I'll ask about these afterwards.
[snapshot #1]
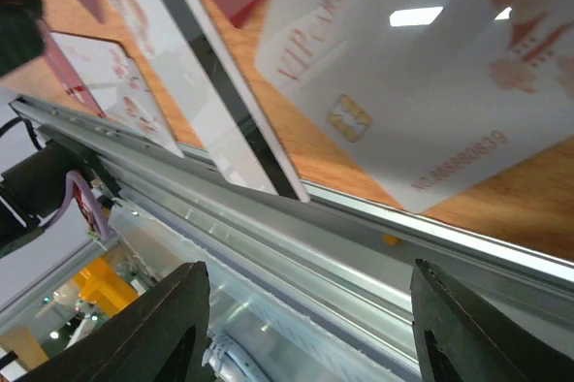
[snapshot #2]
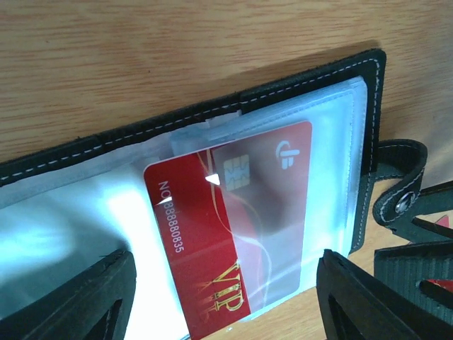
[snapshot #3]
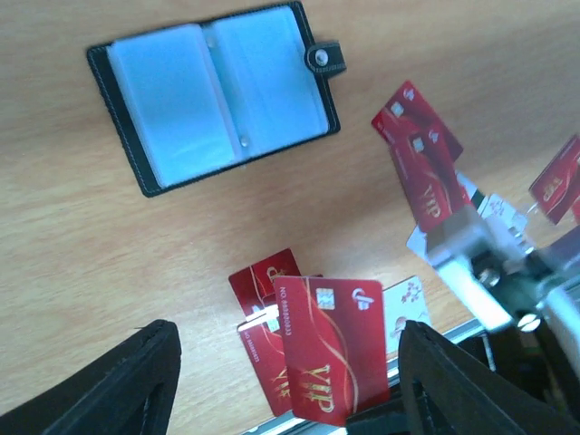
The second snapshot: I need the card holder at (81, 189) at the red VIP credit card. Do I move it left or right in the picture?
Right
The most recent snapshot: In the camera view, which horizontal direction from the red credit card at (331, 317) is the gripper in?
Left
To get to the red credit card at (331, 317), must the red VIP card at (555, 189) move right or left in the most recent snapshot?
Left
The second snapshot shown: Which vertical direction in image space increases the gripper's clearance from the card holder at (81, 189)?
Down
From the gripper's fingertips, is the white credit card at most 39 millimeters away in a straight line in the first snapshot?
Nope
